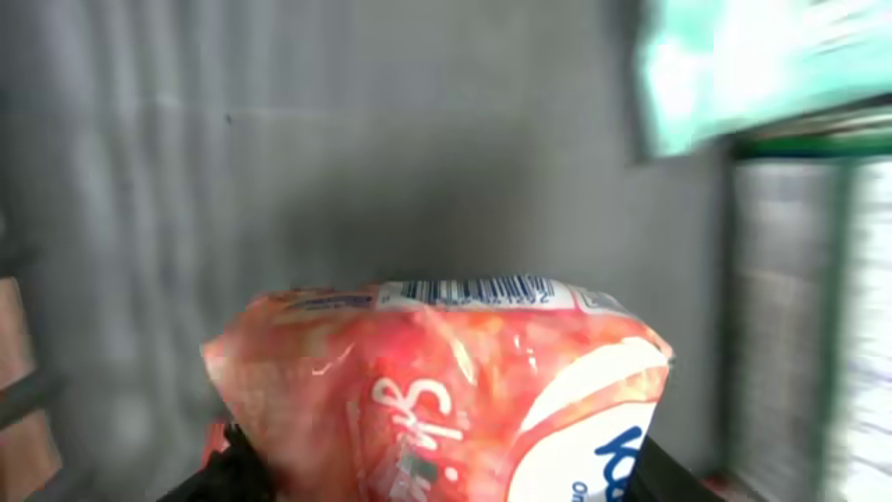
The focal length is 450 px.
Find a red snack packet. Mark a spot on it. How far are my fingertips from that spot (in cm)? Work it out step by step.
Where the fingertips would meet: pixel (442, 411), depth ≈ 9.5 cm
Red snack packet: pixel (428, 391), depth ≈ 6.2 cm
Ahead = object depth − fingertip depth = 6.2 − 9.5 = -3.3 cm
Right of the fingertips ≈ -0.2 cm
Down from the fingertips ≈ -1.5 cm
Distance = √(ahead² + right² + down²) = √((-3.3)² + (-0.2)² + (-1.5)²) = 3.6 cm
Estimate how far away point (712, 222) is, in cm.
10.6
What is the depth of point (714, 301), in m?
0.111
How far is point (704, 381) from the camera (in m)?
0.116
